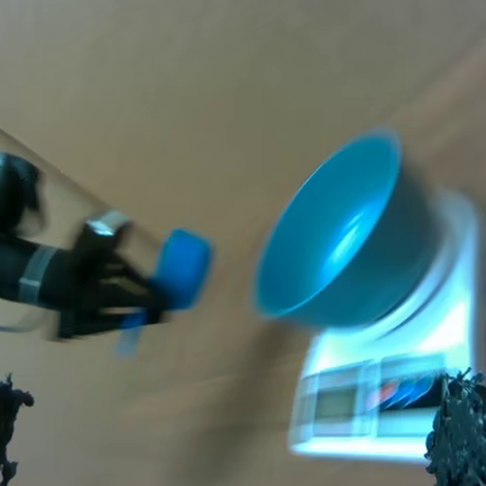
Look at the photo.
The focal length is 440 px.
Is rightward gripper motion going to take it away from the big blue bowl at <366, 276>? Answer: no
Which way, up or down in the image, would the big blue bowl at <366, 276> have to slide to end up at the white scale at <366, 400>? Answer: down
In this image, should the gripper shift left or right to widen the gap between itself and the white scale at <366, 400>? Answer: left
